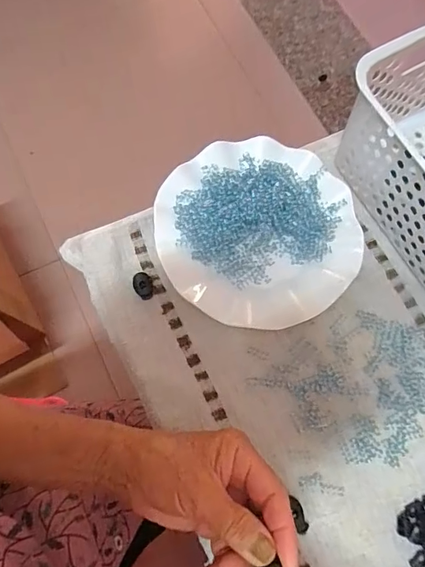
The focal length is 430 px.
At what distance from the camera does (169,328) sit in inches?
15.09

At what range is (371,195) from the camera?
40.6 centimetres

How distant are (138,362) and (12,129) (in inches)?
55.67

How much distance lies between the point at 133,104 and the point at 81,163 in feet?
0.991

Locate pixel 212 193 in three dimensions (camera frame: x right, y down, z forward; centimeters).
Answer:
(0.0, -8.4, 40.1)

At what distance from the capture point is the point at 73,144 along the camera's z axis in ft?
5.363

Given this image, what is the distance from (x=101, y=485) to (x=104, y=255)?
0.194m

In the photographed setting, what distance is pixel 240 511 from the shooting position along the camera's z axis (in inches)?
10.92

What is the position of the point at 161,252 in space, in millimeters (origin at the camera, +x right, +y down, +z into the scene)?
(-45, -27, 381)

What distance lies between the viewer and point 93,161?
1698mm

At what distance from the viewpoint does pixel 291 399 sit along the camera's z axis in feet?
1.202

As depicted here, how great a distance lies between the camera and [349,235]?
398 mm

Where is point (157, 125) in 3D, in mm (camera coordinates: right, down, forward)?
(-212, -615, 1674)

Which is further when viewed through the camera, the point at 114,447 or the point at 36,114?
the point at 36,114

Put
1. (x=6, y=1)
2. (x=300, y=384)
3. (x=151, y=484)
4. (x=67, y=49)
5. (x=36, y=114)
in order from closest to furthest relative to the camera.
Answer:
1. (x=151, y=484)
2. (x=300, y=384)
3. (x=6, y=1)
4. (x=67, y=49)
5. (x=36, y=114)

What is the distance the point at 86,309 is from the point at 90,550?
1.959 ft

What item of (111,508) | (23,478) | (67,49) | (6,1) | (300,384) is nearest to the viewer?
(23,478)

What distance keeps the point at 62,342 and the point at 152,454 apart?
645 millimetres

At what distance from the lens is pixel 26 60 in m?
1.336

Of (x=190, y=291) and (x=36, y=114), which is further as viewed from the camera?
(x=36, y=114)

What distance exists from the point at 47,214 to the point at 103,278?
1.503 meters

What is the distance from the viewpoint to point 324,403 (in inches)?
14.43

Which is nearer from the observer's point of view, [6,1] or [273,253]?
[273,253]
